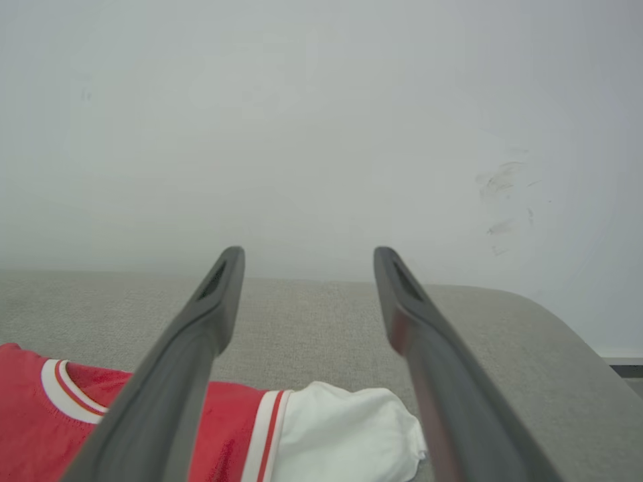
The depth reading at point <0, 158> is 59.2 cm.
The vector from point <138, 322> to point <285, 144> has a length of 36.6 cm.
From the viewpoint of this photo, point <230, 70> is 52.5 cm away.
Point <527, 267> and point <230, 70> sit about 65.5 cm from each other.
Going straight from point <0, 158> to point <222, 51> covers 50.0 cm.
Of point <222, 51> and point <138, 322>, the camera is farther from point <222, 51>.
